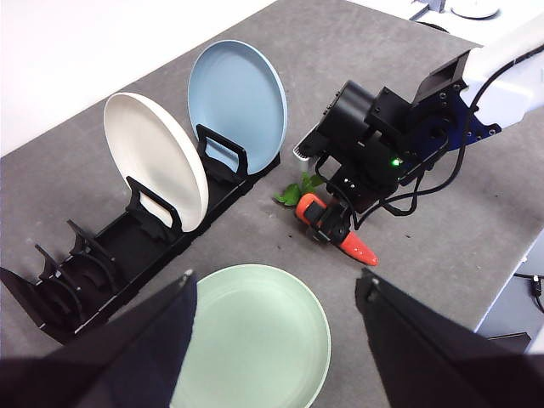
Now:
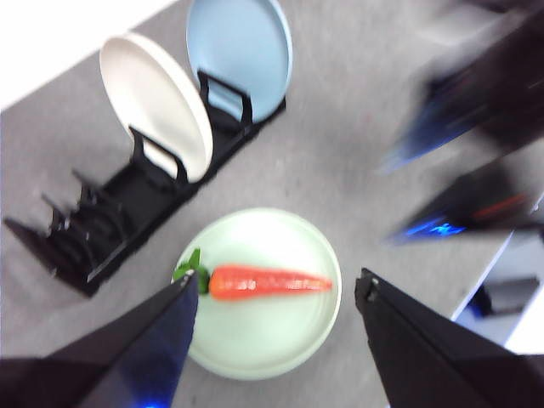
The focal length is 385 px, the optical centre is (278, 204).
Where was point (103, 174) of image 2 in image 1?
[98, 222]
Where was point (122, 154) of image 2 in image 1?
[119, 203]
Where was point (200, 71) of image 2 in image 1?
[199, 127]
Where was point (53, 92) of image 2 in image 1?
[54, 141]
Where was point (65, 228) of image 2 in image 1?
[56, 277]
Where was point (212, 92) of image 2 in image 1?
[209, 146]
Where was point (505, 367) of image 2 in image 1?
on the gripper
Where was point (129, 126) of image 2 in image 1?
[127, 177]
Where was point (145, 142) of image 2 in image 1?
[142, 193]
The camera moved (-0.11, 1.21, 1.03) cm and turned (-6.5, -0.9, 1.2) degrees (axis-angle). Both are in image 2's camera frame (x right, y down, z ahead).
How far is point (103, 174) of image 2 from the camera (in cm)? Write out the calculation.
Same point in image 1: (98, 222)
Lens distortion: small
With the camera's turn undone = (98, 222) rotated by (6.5, 0.9, -1.2) degrees = (105, 182)
Parallax in y = 182 - 174 = 8 px, too small to triangulate
Estimated depth ≈ 60.4 cm
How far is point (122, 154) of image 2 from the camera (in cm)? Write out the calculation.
Same point in image 1: (119, 203)
Lens distortion: small
With the camera's turn undone = (119, 203) rotated by (6.5, 0.9, -1.2) degrees = (125, 163)
Parallax in y = 163 - 154 = 9 px, too small to triangulate
Estimated depth ≈ 62.2 cm
